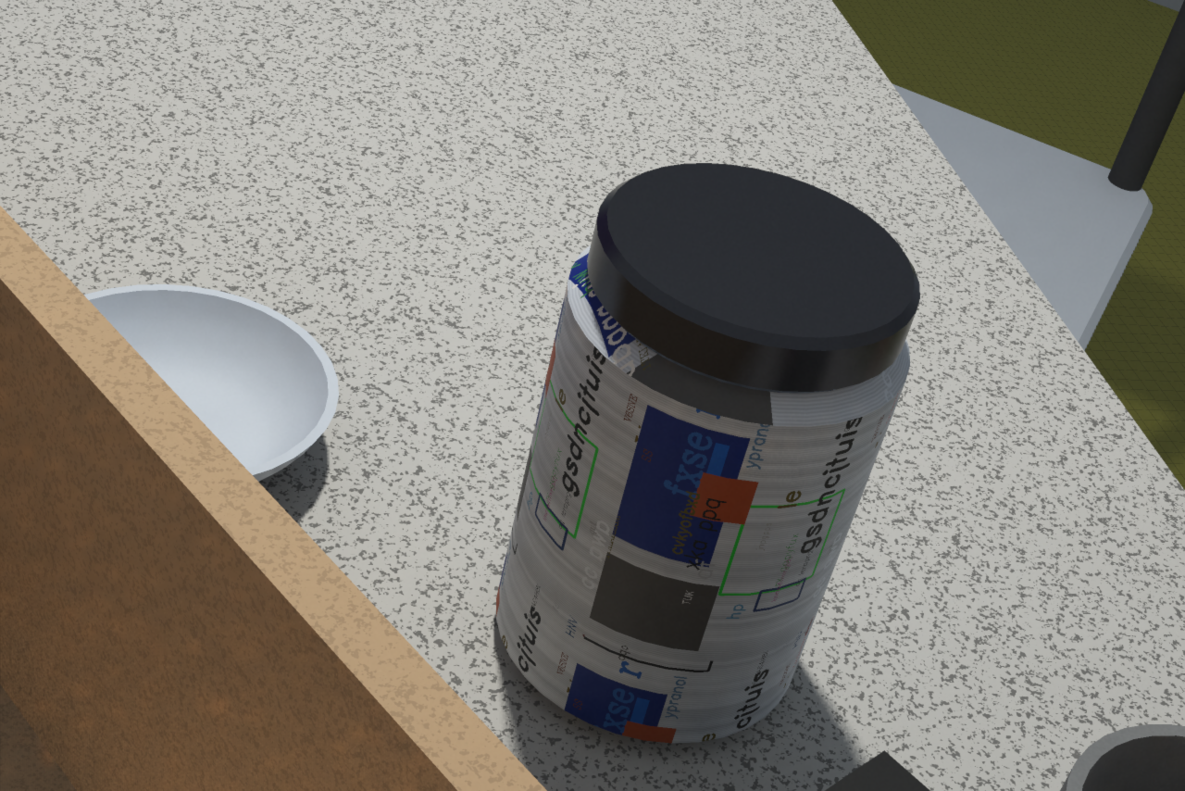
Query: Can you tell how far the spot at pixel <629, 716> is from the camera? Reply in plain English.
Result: In camera coordinates, the spot at pixel <629, 716> has a depth of 0.420 metres.
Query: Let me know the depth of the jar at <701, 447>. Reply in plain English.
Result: The camera is separated from the jar at <701, 447> by 0.370 metres.
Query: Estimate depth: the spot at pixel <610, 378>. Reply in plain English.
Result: The estimated depth of the spot at pixel <610, 378> from the camera is 0.374 metres.
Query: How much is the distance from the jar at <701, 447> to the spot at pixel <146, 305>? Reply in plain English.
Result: The jar at <701, 447> and the spot at pixel <146, 305> are 0.213 metres apart.
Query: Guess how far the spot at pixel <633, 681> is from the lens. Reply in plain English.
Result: Seen from the camera, the spot at pixel <633, 681> lies at a depth of 0.413 metres.
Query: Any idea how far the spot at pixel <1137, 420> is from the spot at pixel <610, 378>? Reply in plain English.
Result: The distance from the spot at pixel <1137, 420> to the spot at pixel <610, 378> is 1.705 metres.
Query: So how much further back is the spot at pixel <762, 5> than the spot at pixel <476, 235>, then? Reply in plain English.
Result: The depth of the spot at pixel <762, 5> minus the depth of the spot at pixel <476, 235> comes out to 0.222 metres.
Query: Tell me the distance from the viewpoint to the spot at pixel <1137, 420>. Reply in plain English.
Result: From where the picture was taken, the spot at pixel <1137, 420> is about 1.959 metres away.
